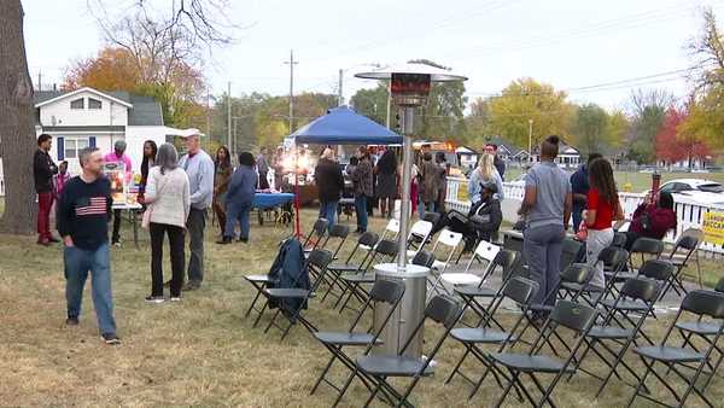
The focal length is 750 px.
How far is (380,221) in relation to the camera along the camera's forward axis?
51.8 feet

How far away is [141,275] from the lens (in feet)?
28.7

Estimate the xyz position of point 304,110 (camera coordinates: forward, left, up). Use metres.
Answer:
(74.06, 5.67, 9.25)

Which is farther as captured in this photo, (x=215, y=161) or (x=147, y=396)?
(x=215, y=161)

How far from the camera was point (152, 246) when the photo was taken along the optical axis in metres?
7.01

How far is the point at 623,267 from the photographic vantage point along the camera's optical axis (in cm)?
784

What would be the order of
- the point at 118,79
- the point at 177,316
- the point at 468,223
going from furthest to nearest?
1. the point at 118,79
2. the point at 468,223
3. the point at 177,316

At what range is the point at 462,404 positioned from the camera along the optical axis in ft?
15.7

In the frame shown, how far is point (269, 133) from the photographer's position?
79188mm

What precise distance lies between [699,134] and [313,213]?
113ft

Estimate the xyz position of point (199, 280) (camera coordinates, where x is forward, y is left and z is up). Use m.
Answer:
(8.03, 1.74, -0.82)

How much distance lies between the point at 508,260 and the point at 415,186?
9448 mm

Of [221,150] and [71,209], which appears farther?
[221,150]

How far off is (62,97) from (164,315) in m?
36.8

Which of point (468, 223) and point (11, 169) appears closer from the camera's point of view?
point (468, 223)

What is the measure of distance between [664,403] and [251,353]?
117 inches

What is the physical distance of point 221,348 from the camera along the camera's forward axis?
590cm

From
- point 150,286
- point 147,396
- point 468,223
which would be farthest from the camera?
point 468,223

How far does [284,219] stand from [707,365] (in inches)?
396

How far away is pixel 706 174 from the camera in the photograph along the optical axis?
205ft

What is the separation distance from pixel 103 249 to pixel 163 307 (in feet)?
4.69

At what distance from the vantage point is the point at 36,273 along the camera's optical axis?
28.5ft

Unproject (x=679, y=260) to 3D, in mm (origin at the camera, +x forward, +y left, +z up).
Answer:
(10531, -4473, -789)
